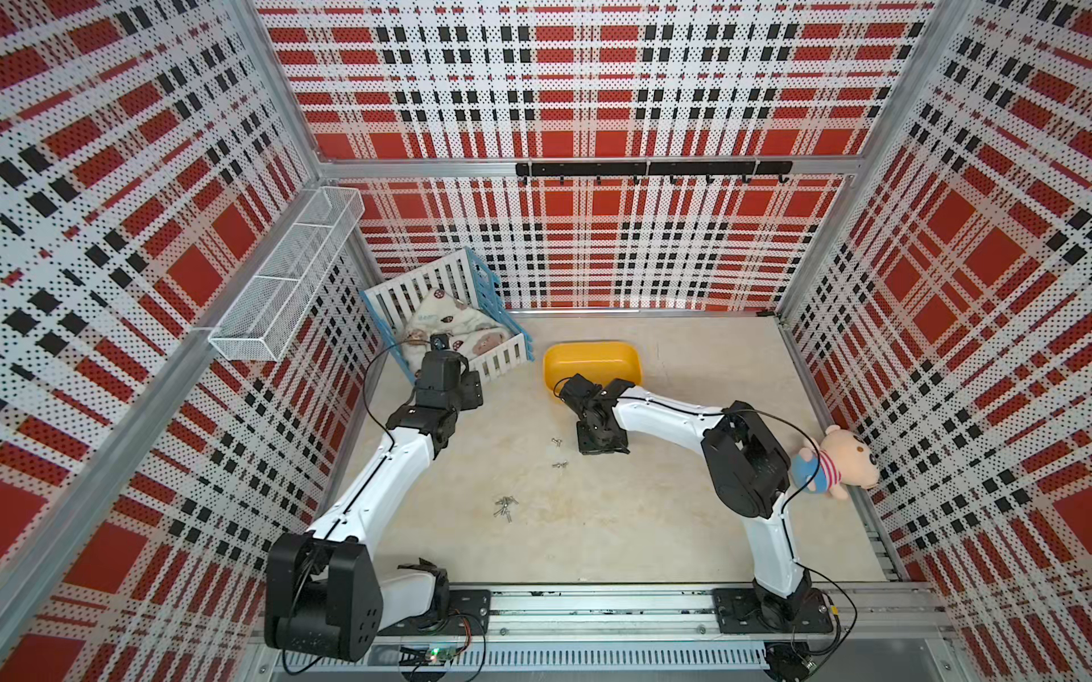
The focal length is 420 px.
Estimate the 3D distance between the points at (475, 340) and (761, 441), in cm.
72.6
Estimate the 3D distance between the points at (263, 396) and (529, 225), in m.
0.685
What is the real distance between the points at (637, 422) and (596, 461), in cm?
33.2
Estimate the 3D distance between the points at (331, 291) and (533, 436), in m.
0.592
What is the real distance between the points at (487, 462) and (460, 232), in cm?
58.5
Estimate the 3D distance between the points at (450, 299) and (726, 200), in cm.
74.8
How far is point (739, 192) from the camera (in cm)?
99.1
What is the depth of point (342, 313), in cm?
104.8
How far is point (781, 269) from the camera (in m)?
1.169
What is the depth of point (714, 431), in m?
0.539
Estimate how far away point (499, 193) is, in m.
0.989
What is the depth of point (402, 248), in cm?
111.5
